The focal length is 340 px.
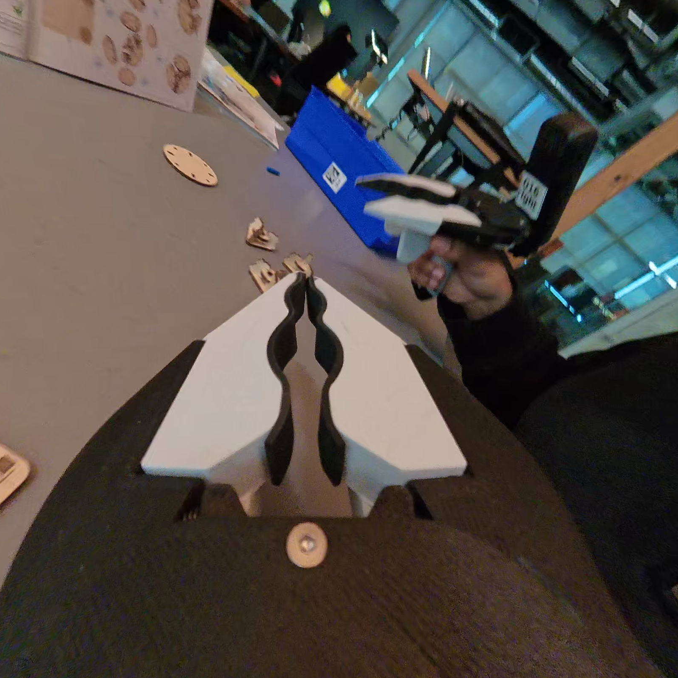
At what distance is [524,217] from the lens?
327 mm

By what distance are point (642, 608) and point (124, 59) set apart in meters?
0.54

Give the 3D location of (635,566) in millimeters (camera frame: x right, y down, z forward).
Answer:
(165, 125, 217)

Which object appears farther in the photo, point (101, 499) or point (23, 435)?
point (23, 435)

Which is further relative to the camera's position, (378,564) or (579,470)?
(579,470)

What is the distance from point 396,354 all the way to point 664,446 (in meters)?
0.26

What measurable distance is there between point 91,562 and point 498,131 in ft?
6.17

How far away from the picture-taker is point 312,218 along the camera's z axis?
1.497ft

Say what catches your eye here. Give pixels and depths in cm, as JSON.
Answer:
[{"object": "blue bin", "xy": [337, 166], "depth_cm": 54.3}]

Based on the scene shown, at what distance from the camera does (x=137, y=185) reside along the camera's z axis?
23.4 centimetres

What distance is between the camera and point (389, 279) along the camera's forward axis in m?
0.52

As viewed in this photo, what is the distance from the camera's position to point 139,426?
71 millimetres

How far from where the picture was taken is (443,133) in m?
1.57

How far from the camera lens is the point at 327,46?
1.92 metres

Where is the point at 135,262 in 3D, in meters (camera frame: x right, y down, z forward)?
(-0.122, -0.047, 0.191)

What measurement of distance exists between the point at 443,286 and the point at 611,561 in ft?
0.81

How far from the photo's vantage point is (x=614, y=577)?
219mm

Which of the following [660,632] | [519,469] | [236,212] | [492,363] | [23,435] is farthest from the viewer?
[492,363]
